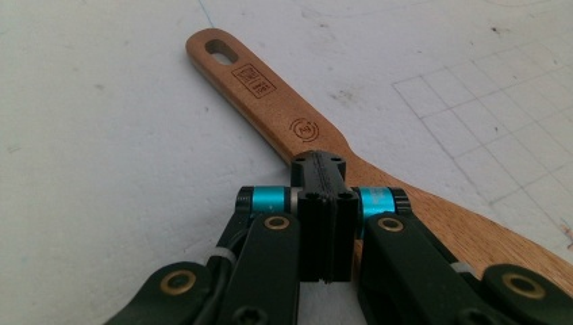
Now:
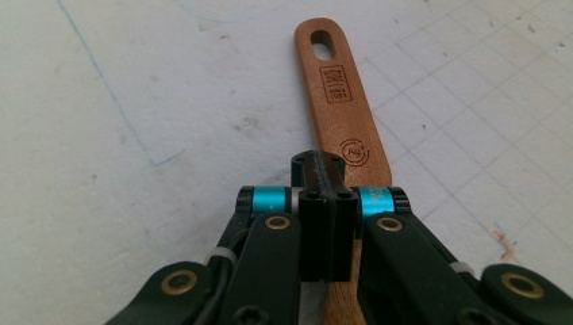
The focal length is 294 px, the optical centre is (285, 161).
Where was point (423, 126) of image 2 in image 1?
[496, 128]
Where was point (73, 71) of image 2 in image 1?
[192, 25]
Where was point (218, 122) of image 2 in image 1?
[317, 89]
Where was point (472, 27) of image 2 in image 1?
[538, 61]
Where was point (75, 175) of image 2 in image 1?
[189, 104]
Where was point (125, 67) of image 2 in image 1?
[237, 31]
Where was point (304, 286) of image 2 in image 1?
hidden
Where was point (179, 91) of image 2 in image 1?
[283, 58]
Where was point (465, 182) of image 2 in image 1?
[533, 179]
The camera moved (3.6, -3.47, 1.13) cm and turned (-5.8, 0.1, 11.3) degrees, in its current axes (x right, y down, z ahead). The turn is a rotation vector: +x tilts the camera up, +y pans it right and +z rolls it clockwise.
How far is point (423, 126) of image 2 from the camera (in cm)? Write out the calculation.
Same point in image 1: (496, 128)
Lens distortion: small
With the camera's turn undone = (496, 128) rotated by (5.8, -0.1, -11.3) degrees = (487, 56)
Parallax in y = 56 - 126 = -70 px
Pixels from centre = 56 - 161 = -105 px
Depth = (focal length * move down - pixels from centre * move ahead) / parallax = (294 * (-3.47) - (-105) * 1.13) / (-70) = (-1020.18 - (-118.65)) / (-70) = -901.53 / (-70) = 12.9 cm
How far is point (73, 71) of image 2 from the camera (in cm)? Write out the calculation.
Same point in image 1: (192, 25)
Lens distortion: small
With the camera's turn undone = (192, 25) rotated by (5.8, -0.1, -11.3) degrees = (158, 10)
Parallax in x = 158 - 73 = 85 px
Pixels from centre = 158 - 285 = -127 px
Depth = (focal length * move right - pixels from centre * move ahead) / parallax = (294 * 3.6 - (-127) * 1.13) / 85 = (1058.4 - (-143.51)) / 85 = 1201.91 / 85 = 14.1 cm
